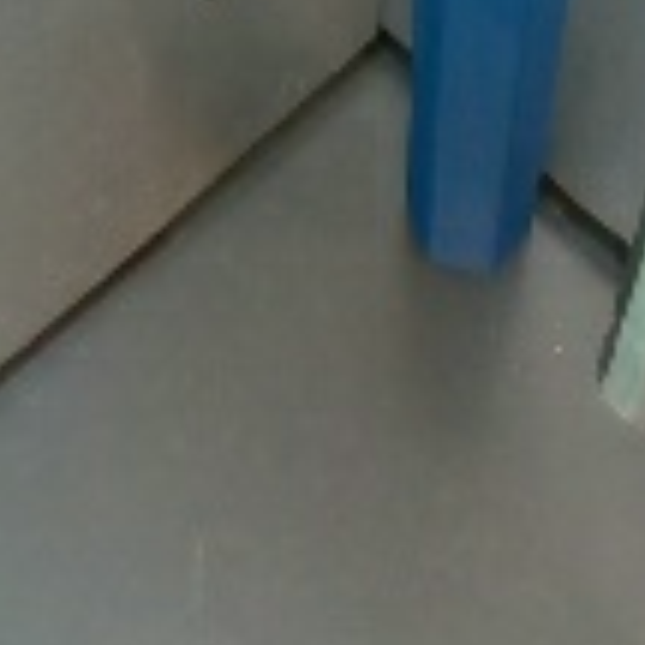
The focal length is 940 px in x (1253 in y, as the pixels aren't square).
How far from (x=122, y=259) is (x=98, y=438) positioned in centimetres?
5.5

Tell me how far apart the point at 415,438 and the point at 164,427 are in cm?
8.8

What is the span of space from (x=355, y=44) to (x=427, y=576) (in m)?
0.18

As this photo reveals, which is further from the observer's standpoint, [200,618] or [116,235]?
[116,235]

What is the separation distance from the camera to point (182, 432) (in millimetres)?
331

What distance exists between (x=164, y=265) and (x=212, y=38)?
70mm

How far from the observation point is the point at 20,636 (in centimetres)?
29.9

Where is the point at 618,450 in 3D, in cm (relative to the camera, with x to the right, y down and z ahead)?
(10.2, 3.3, 32.0)

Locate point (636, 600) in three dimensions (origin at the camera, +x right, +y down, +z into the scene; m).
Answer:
(0.101, 0.067, 0.296)

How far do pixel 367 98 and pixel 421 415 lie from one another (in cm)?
12.1

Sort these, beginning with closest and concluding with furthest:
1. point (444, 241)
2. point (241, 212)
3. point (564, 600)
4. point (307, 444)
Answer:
point (564, 600) < point (307, 444) < point (444, 241) < point (241, 212)

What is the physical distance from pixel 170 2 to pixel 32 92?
5.9 cm

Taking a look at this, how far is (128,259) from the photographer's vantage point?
0.37m

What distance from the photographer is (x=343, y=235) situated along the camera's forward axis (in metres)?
0.37

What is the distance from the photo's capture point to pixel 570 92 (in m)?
0.36

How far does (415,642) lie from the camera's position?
11.54 inches

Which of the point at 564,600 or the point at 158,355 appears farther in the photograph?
the point at 158,355

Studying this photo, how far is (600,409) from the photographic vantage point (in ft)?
1.08

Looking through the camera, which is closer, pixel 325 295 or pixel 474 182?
pixel 474 182

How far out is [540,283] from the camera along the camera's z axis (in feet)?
1.16

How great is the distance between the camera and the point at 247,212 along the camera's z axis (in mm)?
375

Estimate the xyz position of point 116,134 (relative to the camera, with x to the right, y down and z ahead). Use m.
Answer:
(-0.077, -0.053, 0.353)

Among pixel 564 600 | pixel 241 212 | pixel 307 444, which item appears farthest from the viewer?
pixel 241 212
